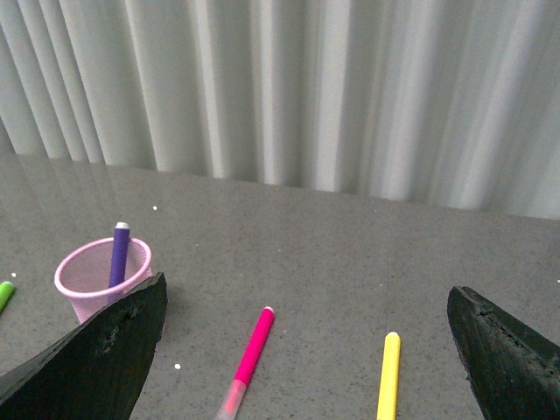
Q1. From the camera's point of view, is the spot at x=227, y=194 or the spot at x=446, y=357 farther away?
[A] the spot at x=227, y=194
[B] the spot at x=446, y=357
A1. [A] the spot at x=227, y=194

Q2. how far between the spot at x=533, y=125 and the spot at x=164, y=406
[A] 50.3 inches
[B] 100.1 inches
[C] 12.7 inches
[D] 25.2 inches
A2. [D] 25.2 inches

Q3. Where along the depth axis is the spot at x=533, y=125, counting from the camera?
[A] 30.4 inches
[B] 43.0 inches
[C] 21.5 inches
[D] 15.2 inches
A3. [C] 21.5 inches

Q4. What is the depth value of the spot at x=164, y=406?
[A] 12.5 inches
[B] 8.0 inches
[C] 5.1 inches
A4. [A] 12.5 inches

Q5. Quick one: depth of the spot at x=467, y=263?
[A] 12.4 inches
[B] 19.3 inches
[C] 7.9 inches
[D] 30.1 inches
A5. [B] 19.3 inches

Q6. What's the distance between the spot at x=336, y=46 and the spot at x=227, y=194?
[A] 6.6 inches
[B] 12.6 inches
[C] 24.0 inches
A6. [B] 12.6 inches

